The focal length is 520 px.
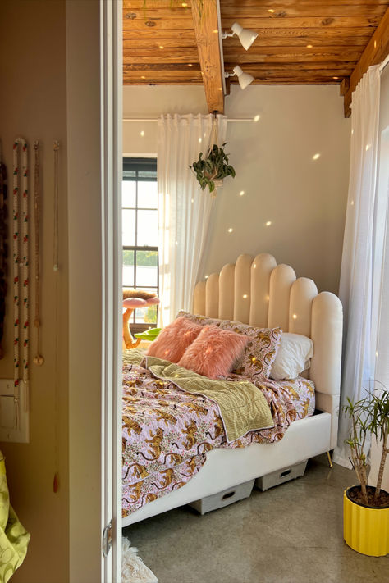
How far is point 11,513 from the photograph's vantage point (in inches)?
39.9

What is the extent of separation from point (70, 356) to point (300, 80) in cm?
401

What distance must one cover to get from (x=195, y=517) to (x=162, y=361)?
3.50ft

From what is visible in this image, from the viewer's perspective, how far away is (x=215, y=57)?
10.9 ft

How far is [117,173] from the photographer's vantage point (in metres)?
1.03

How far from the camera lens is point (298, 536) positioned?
104 inches

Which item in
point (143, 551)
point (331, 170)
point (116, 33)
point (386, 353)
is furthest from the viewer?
point (331, 170)

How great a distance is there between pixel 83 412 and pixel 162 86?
405cm

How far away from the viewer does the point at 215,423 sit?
278 cm

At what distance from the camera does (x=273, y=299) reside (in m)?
3.93

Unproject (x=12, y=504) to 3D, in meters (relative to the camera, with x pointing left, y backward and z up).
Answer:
(0.38, -1.09, -0.45)

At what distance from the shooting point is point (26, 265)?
105 cm

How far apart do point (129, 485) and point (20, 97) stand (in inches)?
72.3

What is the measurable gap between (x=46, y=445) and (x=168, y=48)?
3453 millimetres

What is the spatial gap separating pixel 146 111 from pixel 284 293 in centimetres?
204

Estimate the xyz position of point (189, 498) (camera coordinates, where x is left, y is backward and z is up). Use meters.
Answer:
(0.03, -2.68, -1.06)

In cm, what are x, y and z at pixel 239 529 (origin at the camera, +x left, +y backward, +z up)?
(-23, -270, -123)

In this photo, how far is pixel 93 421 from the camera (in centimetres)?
101

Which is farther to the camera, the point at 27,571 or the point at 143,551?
the point at 143,551

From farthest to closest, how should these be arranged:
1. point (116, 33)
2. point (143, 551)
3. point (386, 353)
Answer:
point (386, 353), point (143, 551), point (116, 33)

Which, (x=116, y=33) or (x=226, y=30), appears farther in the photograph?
(x=226, y=30)

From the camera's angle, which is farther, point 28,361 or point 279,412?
point 279,412

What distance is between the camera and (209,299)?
4.40 metres
